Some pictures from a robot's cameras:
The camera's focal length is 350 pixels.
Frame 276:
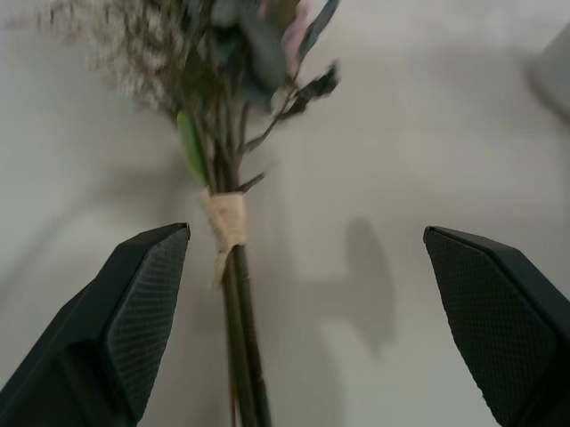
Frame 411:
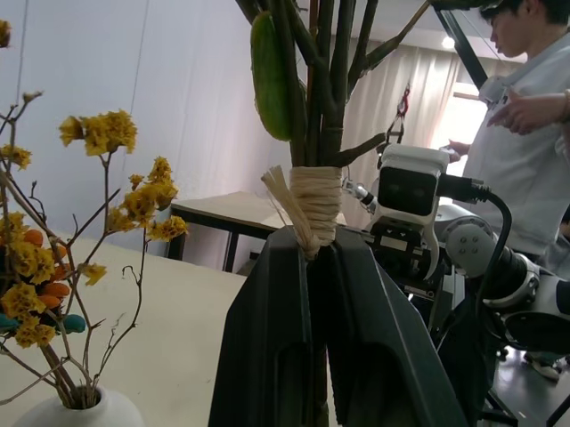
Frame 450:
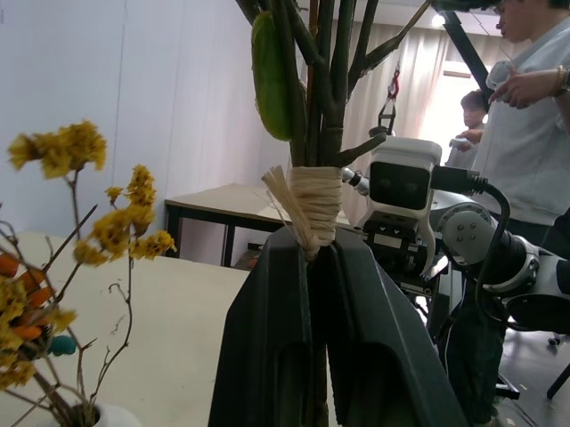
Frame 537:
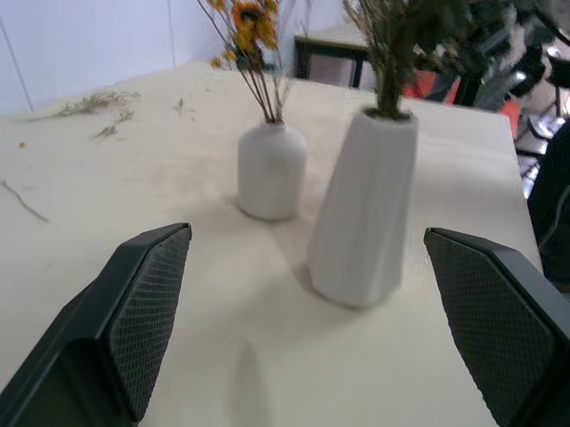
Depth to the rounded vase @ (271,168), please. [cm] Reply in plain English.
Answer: The camera is separated from the rounded vase @ (271,168) by 32.3 cm.
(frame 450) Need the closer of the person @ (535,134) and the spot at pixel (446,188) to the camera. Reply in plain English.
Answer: Looking at the person @ (535,134) and the spot at pixel (446,188), what sits nearer the lens is the spot at pixel (446,188).
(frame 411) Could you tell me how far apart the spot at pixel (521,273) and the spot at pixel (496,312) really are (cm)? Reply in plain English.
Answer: From the spot at pixel (521,273) to the spot at pixel (496,312) it is 4.7 cm.
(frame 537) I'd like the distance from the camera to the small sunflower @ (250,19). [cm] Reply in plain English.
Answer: The picture puts the small sunflower @ (250,19) at a depth of 25.4 cm.
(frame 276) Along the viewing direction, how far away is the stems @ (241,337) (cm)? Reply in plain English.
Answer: The camera's distance to the stems @ (241,337) comes out to 10.8 cm.
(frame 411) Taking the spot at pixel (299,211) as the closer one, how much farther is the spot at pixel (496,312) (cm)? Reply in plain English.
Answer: From the viewpoint, the spot at pixel (496,312) is farther than the spot at pixel (299,211) by approximately 26.1 cm.
